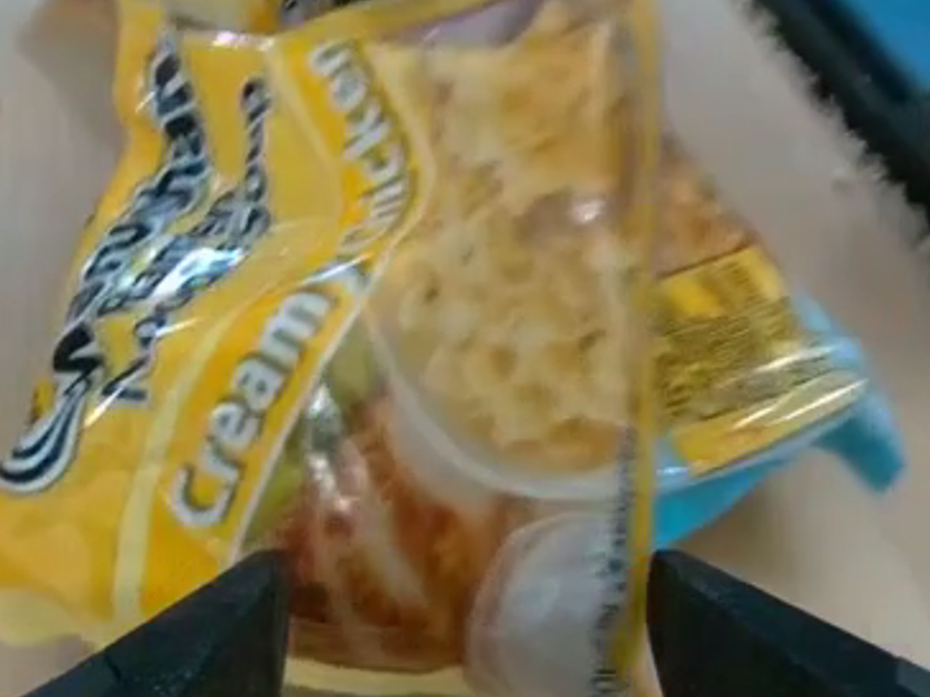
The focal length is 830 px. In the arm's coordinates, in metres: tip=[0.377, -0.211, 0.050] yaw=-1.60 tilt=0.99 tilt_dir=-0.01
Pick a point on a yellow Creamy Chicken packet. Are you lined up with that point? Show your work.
Yellow Creamy Chicken packet: pixel (343, 389)
Where the gripper would land if lowered straight down: (464, 581)
Gap right in the image: about -0.015 m
Gap up in the image: about 0.021 m
Image right, in the arm's axes = (cos(yaw), sin(yaw)) = (cos(-1.60), sin(-1.60)) = (-0.029, -1.000)
Image up, in the arm's axes = (-sin(yaw), cos(yaw)) = (1.000, -0.029)
Move = gap right * image right + gap up * image up = -0.015 * (-0.029, -1.000) + 0.021 * (1.000, -0.029) = (0.021, 0.014) m
Target = tip + move = (0.377, -0.211) + (0.021, 0.014) = (0.398, -0.197) m
Distance to move = sqrt(0.021^2 + 0.014^2) = 0.025 m
Lined up (within 0.02 m)? 0.025 >= 0.02, so no
